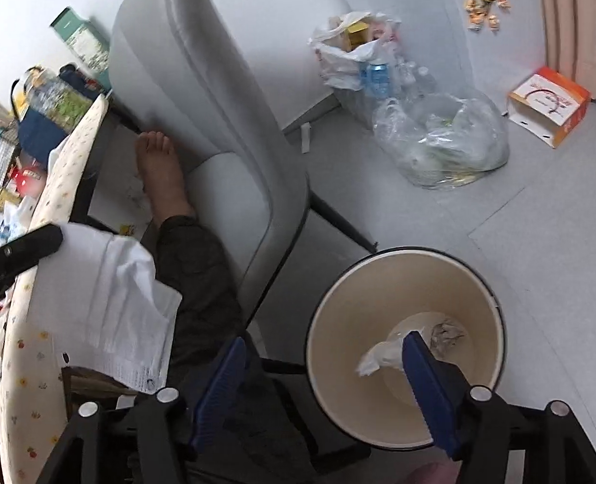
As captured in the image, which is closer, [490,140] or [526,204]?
[490,140]

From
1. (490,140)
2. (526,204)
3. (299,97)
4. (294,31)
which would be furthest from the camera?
(299,97)

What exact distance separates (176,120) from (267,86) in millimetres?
590

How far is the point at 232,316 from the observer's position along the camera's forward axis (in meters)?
0.36

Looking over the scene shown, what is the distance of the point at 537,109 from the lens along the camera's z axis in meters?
0.59

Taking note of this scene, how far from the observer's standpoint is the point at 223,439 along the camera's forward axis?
208 millimetres

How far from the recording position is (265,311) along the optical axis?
0.93 meters

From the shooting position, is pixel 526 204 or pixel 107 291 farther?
pixel 526 204

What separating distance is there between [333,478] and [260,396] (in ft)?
1.89

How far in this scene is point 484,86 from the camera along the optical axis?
0.64 meters

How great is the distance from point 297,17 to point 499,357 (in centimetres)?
113.6

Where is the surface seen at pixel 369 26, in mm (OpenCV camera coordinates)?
(214, -714, 754)

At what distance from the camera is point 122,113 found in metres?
0.59

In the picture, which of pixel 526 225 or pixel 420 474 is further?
pixel 526 225

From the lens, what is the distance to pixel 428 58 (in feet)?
2.32

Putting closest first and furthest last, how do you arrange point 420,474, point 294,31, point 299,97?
point 420,474 → point 294,31 → point 299,97

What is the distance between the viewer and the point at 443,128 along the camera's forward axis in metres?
0.66

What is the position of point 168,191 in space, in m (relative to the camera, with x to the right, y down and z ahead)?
(-0.254, -0.100, 0.530)

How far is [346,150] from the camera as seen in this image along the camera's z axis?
1.05 meters

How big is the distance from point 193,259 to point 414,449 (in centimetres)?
37.4

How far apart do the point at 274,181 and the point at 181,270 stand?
18.3cm

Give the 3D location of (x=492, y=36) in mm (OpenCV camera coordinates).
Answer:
(492, -562, 505)

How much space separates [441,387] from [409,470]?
2.357 ft
